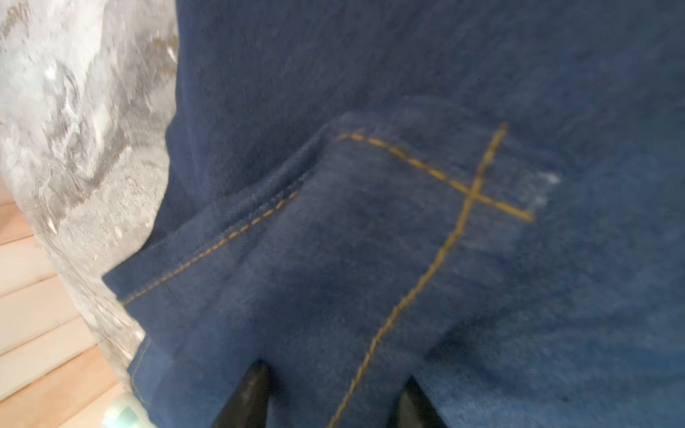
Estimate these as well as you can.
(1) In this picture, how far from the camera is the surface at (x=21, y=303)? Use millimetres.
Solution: 373 mm
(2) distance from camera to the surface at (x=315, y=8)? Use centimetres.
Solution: 7.6 cm
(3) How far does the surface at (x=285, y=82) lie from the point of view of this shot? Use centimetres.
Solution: 8.6 cm
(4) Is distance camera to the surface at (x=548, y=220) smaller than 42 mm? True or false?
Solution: false
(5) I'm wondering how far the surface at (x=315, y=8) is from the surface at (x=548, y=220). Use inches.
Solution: 3.1 in
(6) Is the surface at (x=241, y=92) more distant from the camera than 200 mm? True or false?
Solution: false
